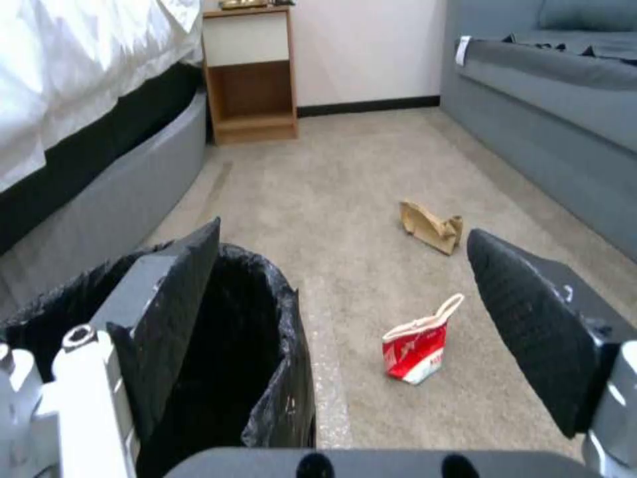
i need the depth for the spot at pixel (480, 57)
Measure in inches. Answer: Approx. 51.9 inches
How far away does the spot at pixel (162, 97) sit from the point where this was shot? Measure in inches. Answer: Approx. 44.0 inches
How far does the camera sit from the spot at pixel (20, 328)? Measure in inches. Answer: Approx. 11.1 inches
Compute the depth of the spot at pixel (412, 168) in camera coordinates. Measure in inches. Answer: Approx. 48.3 inches
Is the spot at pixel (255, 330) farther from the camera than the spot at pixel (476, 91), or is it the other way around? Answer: The spot at pixel (476, 91)
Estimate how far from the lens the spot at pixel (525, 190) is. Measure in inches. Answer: Approx. 41.0 inches
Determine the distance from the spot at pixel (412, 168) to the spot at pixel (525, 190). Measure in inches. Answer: Approx. 14.7 inches
